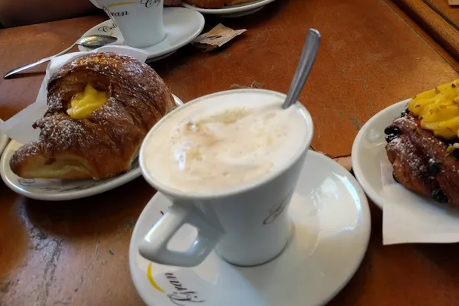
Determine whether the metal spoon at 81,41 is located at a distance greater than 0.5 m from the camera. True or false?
true

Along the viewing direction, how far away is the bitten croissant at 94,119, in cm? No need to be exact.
Depth: 45 cm.

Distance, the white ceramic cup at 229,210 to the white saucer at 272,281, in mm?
It comes to 59 mm.

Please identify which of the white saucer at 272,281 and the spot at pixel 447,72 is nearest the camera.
The closer one is the white saucer at 272,281.

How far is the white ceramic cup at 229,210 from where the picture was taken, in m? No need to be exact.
0.32 m from the camera.

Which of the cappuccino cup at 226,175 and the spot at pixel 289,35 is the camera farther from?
The more distant is the spot at pixel 289,35.

